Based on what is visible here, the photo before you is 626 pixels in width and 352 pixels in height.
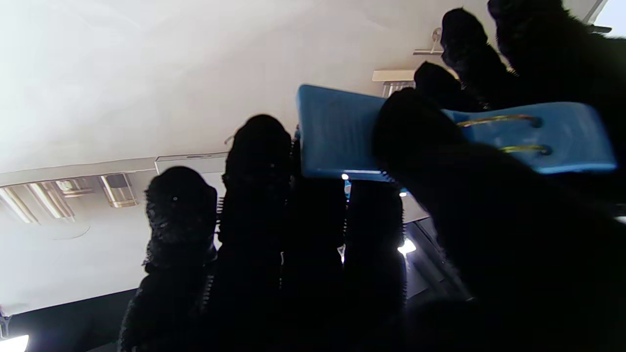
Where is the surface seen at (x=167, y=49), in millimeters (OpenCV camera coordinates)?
(-262, -242, 513)

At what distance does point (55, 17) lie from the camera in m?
0.434

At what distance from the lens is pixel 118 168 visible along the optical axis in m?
0.607

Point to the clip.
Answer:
(342,132)

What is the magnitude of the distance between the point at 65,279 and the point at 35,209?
11.92 inches

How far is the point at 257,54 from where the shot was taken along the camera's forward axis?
57.0 cm

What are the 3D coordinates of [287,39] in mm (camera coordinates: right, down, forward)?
(-35, -291, 574)

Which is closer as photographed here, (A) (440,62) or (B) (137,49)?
(B) (137,49)

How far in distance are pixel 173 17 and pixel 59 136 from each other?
0.337m

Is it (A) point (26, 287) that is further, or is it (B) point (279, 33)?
(A) point (26, 287)

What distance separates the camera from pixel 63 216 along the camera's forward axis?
633 millimetres

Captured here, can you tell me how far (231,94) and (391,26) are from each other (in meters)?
0.409

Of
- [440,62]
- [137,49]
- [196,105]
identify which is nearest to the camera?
[137,49]

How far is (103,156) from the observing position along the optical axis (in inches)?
23.11

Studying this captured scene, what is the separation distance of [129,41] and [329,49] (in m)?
0.402

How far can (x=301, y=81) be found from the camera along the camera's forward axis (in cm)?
63.8

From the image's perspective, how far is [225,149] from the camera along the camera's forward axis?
26.63 inches

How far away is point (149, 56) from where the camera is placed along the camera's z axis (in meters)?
0.511
